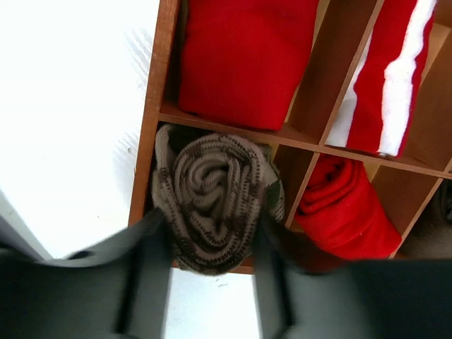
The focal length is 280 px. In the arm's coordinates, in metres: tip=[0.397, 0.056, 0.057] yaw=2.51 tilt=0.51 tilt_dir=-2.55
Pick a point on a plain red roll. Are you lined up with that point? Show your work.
Plain red roll: pixel (247, 51)
Where the gripper would land: (214, 204)
Offset right in the picture ~ 0.016 m
Offset up in the picture ~ 0.076 m
Picture right, in the arm's axes = (cos(yaw), sin(yaw)) = (cos(2.51), sin(2.51)) = (-0.807, 0.590)
Picture up, in the arm's axes = (-sin(yaw), cos(yaw)) = (-0.590, -0.807)
Move = offset right * picture right + offset up * picture up = 0.016 * (-0.807, 0.590) + 0.076 * (-0.590, -0.807) = (-0.058, -0.052) m
Target = tip + move = (0.397, 0.056) + (-0.058, -0.052) = (0.339, 0.004) m
Distance to move = sqrt((-0.058)**2 + (-0.052)**2) = 0.078 m
Lined up (within 0.02 m)? 0.078 >= 0.02, so no
